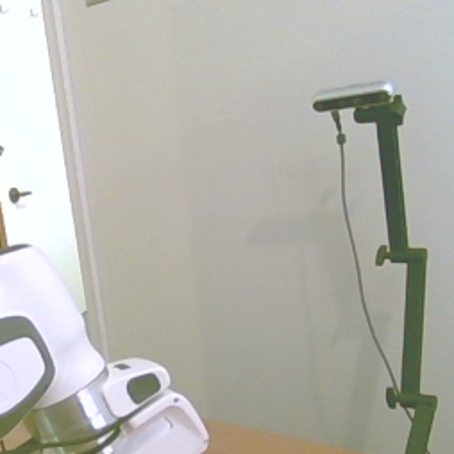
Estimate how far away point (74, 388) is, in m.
0.579
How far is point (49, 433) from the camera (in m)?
0.589
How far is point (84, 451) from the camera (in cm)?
60.3
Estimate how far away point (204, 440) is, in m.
0.654
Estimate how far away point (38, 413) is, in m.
0.584
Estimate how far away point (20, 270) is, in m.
0.560
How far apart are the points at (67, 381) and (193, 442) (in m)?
0.148
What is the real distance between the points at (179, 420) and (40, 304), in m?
0.178
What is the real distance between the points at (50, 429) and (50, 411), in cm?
1.7
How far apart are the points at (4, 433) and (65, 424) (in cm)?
7.1
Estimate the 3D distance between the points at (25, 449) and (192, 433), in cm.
15.3
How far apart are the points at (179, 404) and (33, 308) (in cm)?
16.9
